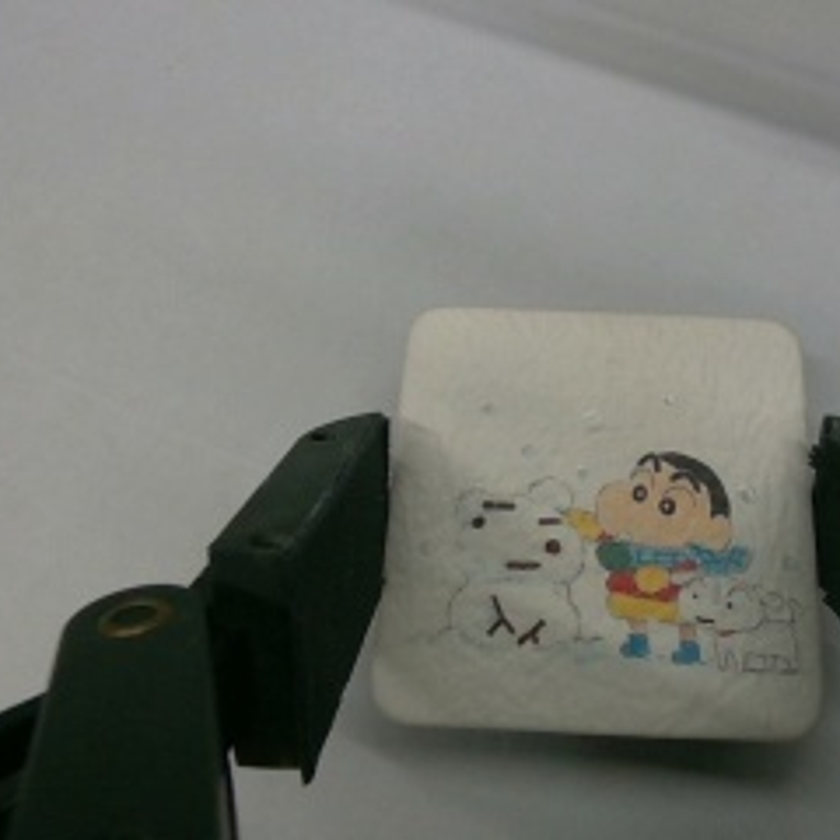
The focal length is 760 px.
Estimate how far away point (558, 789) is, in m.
0.103
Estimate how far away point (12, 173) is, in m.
0.146
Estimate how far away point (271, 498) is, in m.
0.074
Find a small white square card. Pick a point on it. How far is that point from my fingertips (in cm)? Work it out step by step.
Where the fingertips would meet: pixel (594, 463), depth ≈ 11.2 cm
Small white square card: pixel (600, 603), depth ≈ 9.0 cm
Forward = object depth - fingertip depth = 9.0 - 11.2 = -2.2 cm
Right of the fingertips ≈ -0.1 cm
Down from the fingertips ≈ 1.5 cm
Total distance = √(forward² + right² + down²) = √((-2.2)² + (-0.1)² + 1.5²) = 2.7 cm
